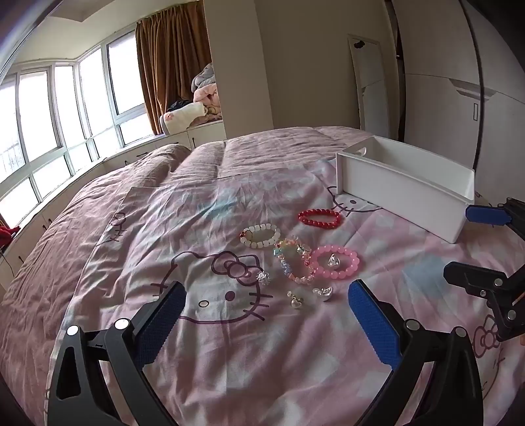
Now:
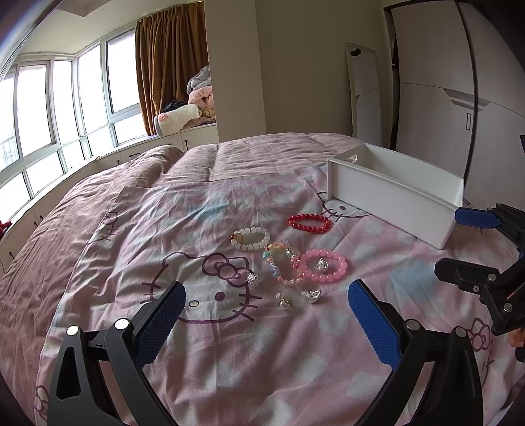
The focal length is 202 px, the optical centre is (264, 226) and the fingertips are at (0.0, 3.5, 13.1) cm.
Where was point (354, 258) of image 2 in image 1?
[366, 253]
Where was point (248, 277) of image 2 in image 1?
[258, 275]
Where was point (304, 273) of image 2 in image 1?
[316, 270]
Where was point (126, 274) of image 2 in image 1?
[135, 275]
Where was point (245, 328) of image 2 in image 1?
[256, 328]
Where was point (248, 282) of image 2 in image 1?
[258, 280]
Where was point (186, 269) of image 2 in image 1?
[196, 269]
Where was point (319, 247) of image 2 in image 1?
[331, 243]
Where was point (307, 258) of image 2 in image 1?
[318, 255]
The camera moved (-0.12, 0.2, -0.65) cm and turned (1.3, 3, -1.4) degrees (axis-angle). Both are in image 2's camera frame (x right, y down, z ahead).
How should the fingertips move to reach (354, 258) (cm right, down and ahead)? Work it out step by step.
In image 1: (366, 253)
Lens distortion: too large to triangulate
Depth: about 31.0 cm
Right of the camera: about 14.9 cm
Down from the camera: about 5.3 cm
From the fingertips = (right, down, depth) - fingertips = (14.9, 5.3, 31.0) - (0.0, 3.5, 13.1) = (14.9, 1.8, 17.9) cm
Between the fingers? no
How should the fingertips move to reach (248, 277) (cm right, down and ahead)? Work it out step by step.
In image 1: (258, 275)
Lens distortion: small
Corrected for the turn = (258, 275) rotated by (-1.3, -3, 1.4) degrees = (246, 280)
Shift in y = 280 - 277 = 3 px, too small to triangulate
Depth: about 28.6 cm
Right of the camera: about -2.4 cm
Down from the camera: about 7.4 cm
From the fingertips = (right, down, depth) - fingertips = (-2.4, 7.4, 28.6) - (0.0, 3.5, 13.1) = (-2.4, 3.9, 15.5) cm
Between the fingers? no
